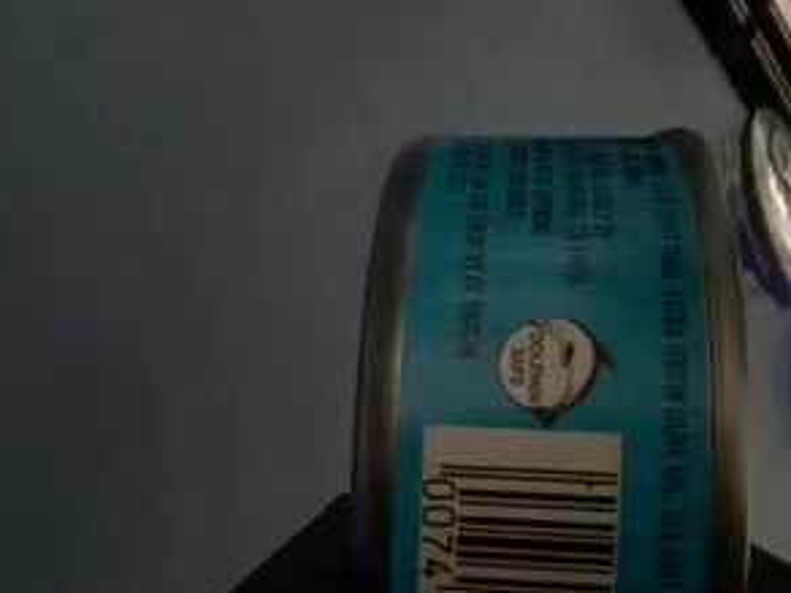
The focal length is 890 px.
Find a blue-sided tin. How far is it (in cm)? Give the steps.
Position in the image: (548, 472)
Endpoints: (355, 484), (742, 479)
Apparent size = √((742 - 355)² + (484 - 479)²) = 387 px
True size ≈ 3.4 cm
Depth = focal length × true size / apparent size = 890 × 3.4 / 387 = 7.8 cm
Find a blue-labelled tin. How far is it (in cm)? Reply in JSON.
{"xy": [765, 169], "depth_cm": 35.7}
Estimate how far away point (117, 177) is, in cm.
16.0
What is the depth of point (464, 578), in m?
0.078
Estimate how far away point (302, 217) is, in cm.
19.4
